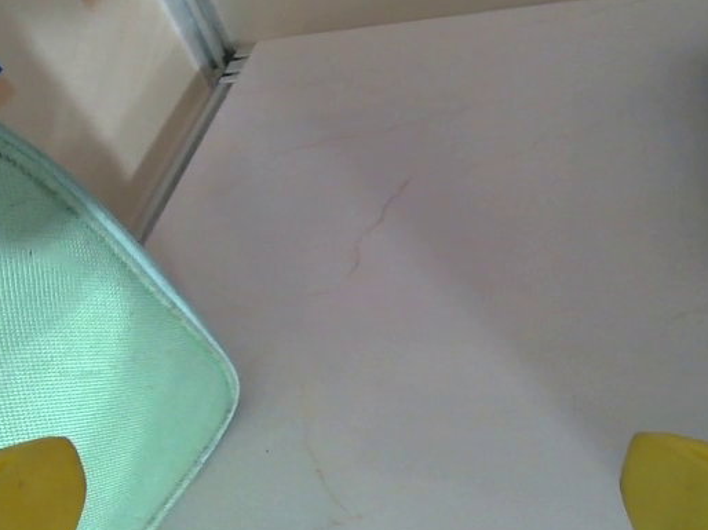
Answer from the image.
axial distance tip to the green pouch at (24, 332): 8.5 centimetres
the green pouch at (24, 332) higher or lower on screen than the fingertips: higher
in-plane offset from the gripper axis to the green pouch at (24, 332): 11.0 centimetres left and 2.9 centimetres down
